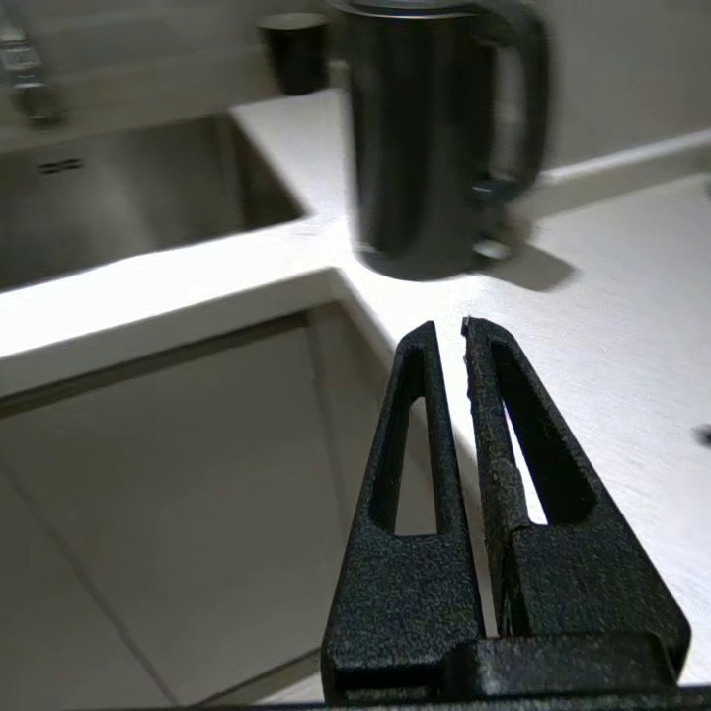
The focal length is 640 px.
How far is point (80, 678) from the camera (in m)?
0.838
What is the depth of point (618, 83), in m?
0.744
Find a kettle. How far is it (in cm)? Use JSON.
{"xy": [420, 42], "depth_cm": 45.6}
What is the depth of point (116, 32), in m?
0.877
